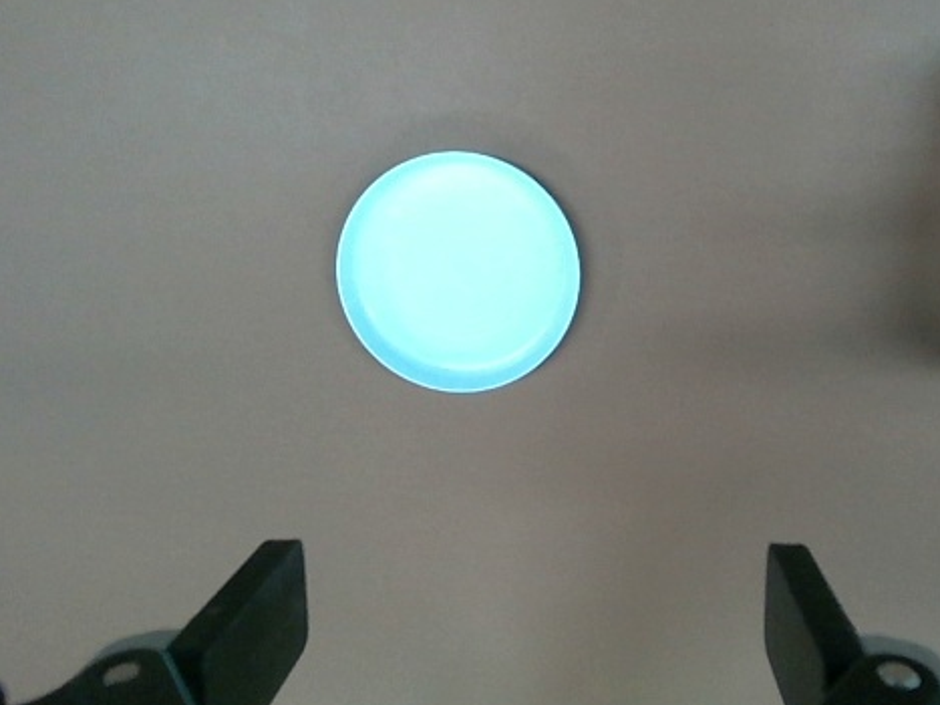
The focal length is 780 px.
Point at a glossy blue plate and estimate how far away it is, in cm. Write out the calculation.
Pixel: (459, 270)
Opposite edges: (337, 271), (580, 271)
Apparent size = 580 - 337 = 243 px
Real size ≈ 18.7 cm
Distance from the camera = focal length × real size / apparent size = 780 × 18.7 / 243 = 60.0 cm
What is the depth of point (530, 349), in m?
0.611
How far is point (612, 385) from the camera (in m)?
0.629
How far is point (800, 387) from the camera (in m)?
0.626
